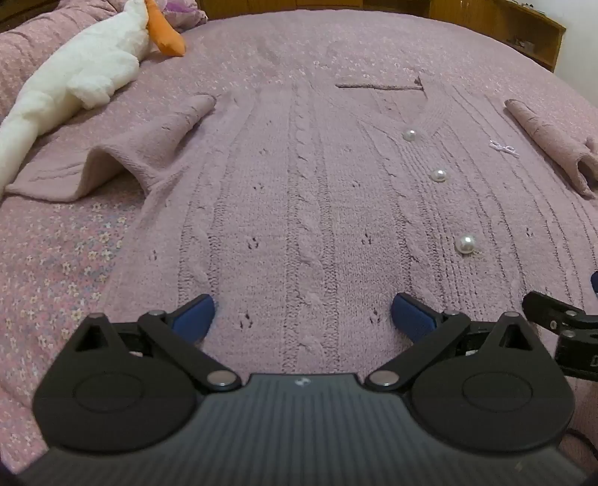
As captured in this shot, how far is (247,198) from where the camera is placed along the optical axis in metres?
0.193

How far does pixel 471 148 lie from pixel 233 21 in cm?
122.7

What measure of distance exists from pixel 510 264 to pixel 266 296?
0.162 meters

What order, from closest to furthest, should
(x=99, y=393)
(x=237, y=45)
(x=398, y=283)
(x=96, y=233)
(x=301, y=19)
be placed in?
(x=99, y=393) → (x=398, y=283) → (x=96, y=233) → (x=237, y=45) → (x=301, y=19)

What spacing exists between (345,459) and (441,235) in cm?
15.9

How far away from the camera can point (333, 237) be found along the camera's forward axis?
0.171m

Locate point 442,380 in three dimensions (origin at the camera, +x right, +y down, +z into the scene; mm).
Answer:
(34, 36, 54)

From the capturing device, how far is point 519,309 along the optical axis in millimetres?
130

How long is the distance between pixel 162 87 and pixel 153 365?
1.702 feet

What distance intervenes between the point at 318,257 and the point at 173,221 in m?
0.106

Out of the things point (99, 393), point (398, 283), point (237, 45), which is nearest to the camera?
point (99, 393)

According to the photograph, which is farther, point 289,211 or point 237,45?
point 237,45

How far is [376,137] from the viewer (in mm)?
244

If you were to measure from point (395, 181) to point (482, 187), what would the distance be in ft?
0.261

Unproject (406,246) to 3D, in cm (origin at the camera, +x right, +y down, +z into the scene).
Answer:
(6.4, 1.0, 16.5)

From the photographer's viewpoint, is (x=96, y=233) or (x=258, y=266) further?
(x=96, y=233)

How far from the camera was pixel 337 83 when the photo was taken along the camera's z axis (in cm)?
33.9

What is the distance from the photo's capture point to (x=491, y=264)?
0.496 ft

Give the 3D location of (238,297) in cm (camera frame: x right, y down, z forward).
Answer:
(-3.6, 3.7, 14.7)

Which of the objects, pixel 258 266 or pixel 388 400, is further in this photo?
pixel 258 266

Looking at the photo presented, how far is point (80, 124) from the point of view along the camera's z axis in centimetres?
37.6

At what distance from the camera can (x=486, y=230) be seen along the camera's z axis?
0.549ft

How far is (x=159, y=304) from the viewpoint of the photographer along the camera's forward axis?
0.471 ft
